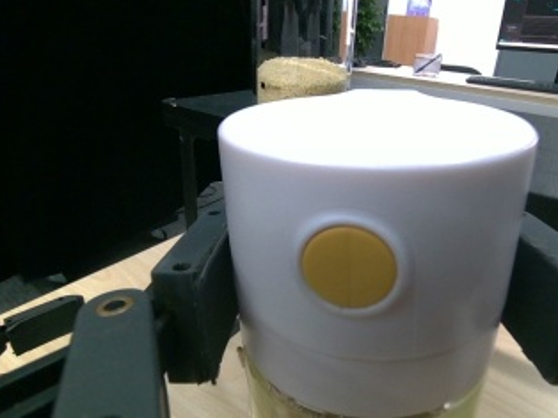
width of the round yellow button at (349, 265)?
1.5 cm, roughly.
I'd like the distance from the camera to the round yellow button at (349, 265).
It's roughly 6.0 cm from the lens.
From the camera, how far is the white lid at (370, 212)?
That's 5.7 cm.
